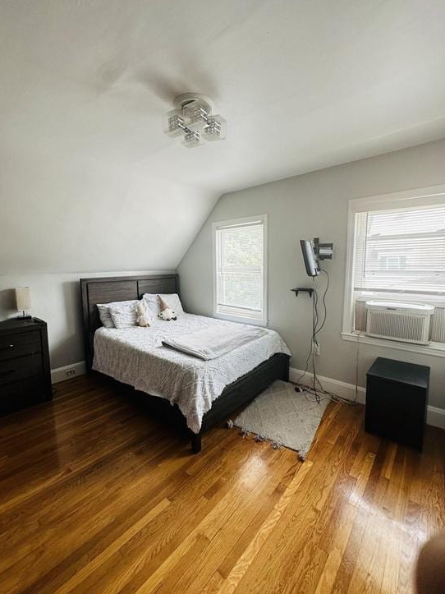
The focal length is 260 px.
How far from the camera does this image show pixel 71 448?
6.88 ft

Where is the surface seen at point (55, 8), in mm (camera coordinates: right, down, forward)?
(-649, -1119, 985)

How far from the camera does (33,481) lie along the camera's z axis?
1.79 m

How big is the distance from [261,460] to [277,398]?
2.87 feet

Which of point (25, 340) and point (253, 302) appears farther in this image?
point (253, 302)

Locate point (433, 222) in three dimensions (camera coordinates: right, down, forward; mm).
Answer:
(1848, -660, 2285)

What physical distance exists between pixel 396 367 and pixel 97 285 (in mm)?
3503

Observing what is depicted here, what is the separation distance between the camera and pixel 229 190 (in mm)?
3459

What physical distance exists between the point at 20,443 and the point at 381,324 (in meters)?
3.33

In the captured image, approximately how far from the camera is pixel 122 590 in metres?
1.20

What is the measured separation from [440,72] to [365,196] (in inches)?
46.0

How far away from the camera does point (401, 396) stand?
6.81ft

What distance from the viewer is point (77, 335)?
3.44 metres

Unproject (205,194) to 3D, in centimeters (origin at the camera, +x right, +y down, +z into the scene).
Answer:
(-23, -138, 346)

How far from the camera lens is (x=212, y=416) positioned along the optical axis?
213 centimetres

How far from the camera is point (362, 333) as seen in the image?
2675 millimetres

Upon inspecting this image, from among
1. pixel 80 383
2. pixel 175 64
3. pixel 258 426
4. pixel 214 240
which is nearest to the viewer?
pixel 175 64

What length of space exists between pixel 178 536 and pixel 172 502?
0.22 meters

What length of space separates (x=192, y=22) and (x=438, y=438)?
10.6ft

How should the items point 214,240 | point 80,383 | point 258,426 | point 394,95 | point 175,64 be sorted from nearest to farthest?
point 175,64 → point 394,95 → point 258,426 → point 80,383 → point 214,240

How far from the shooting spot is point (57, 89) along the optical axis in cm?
139

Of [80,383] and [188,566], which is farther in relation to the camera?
[80,383]

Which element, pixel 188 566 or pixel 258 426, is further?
pixel 258 426
